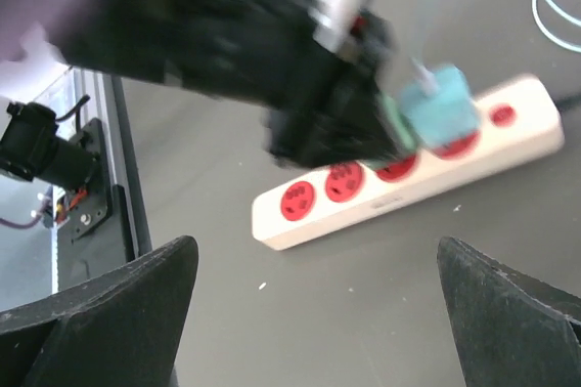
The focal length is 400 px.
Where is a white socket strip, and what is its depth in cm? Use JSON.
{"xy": [522, 131], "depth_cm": 25.7}
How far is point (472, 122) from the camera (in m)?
0.263
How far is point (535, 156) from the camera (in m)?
0.272
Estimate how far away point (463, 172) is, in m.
0.282
